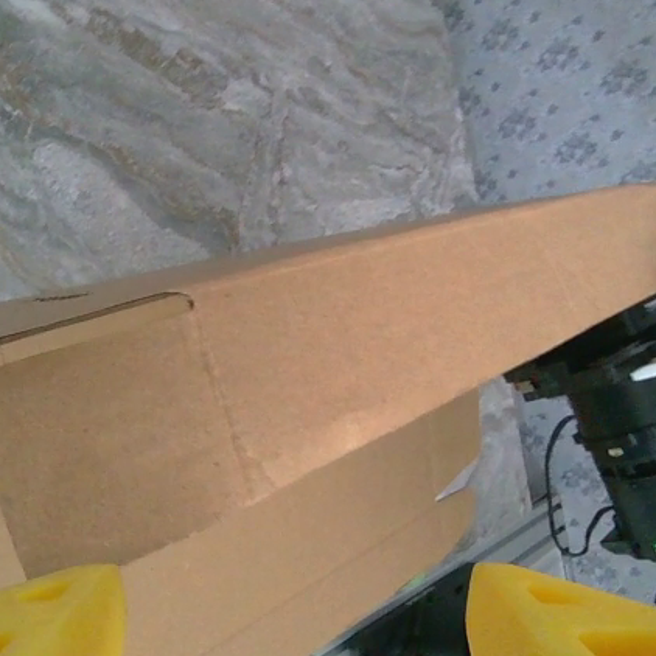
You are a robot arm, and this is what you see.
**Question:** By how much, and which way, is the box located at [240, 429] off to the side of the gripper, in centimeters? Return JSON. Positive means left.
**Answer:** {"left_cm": 1.3}

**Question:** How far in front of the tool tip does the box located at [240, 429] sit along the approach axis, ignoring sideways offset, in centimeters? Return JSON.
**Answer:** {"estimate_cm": 5.1}

